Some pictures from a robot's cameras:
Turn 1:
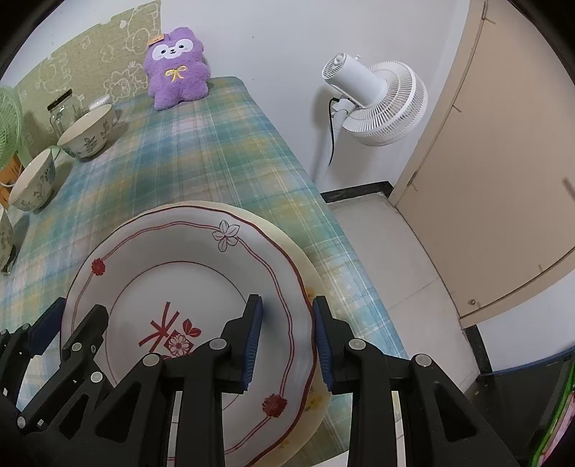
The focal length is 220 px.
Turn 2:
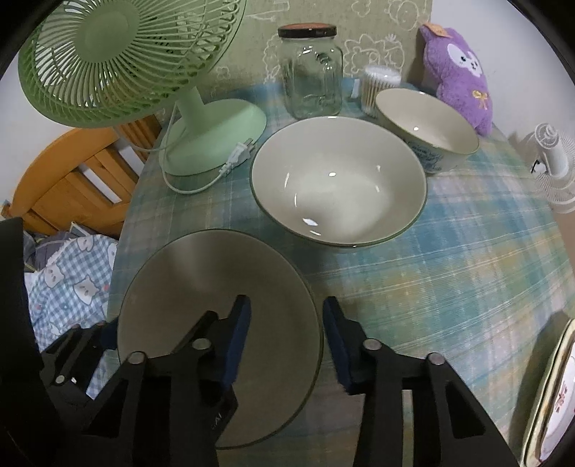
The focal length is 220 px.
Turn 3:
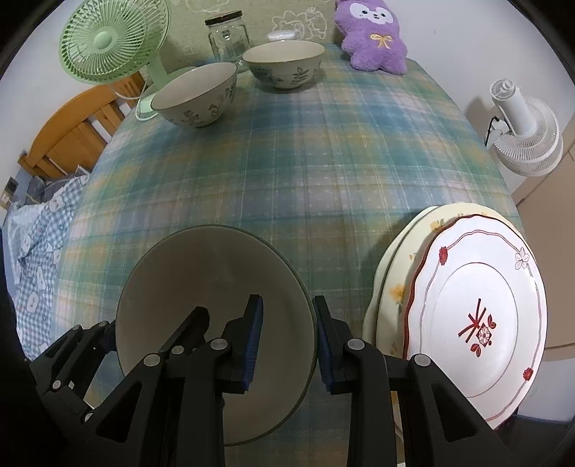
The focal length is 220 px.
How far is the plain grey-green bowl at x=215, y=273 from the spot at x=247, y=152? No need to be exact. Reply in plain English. The Euclidean distance from the plain grey-green bowl at x=215, y=273 to the spot at x=247, y=152 measures 16 centimeters.
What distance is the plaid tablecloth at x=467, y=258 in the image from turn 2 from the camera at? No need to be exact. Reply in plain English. The plaid tablecloth at x=467, y=258 in the image from turn 2 lies at roughly 17 centimeters from the camera.
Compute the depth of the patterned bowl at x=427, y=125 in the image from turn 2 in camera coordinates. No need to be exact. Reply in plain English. The distance from the camera to the patterned bowl at x=427, y=125 in the image from turn 2 comes out to 20 centimeters.
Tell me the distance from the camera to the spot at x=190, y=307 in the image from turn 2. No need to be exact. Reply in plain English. The spot at x=190, y=307 in the image from turn 2 sits 14 centimeters from the camera.
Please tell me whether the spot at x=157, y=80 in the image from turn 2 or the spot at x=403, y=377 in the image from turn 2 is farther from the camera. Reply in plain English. When the spot at x=157, y=80 in the image from turn 2 and the spot at x=403, y=377 in the image from turn 2 are compared by camera distance, the farther is the spot at x=157, y=80 in the image from turn 2.
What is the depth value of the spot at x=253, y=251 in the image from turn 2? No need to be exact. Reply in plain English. The distance from the camera to the spot at x=253, y=251 in the image from turn 2 is 13 centimeters.
